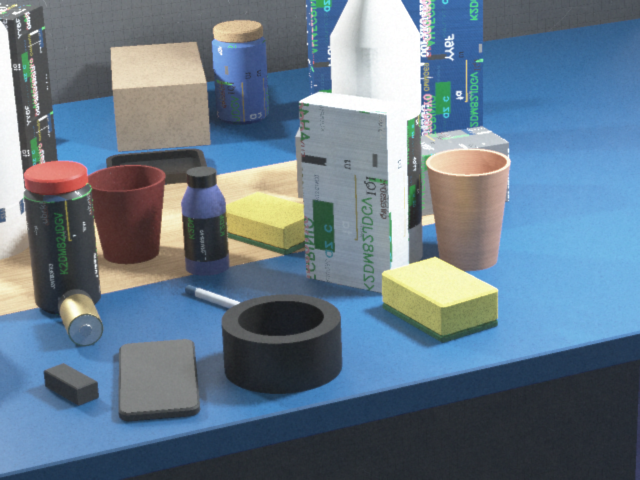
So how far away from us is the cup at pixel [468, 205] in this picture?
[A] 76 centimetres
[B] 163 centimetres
[B]
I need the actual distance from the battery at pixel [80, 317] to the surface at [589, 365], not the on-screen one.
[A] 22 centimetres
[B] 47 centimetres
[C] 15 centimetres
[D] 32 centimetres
[B]
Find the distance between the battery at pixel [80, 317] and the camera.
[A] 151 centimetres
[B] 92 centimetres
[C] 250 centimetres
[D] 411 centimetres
[A]
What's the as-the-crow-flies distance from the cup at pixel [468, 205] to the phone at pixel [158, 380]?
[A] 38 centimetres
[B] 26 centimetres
[A]
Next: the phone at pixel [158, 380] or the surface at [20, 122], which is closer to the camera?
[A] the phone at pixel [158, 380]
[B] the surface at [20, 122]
[A]
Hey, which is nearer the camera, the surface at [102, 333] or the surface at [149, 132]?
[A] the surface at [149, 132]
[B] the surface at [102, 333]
[B]
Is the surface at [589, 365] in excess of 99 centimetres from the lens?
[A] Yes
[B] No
[A]
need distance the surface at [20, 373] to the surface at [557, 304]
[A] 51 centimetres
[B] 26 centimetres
[A]
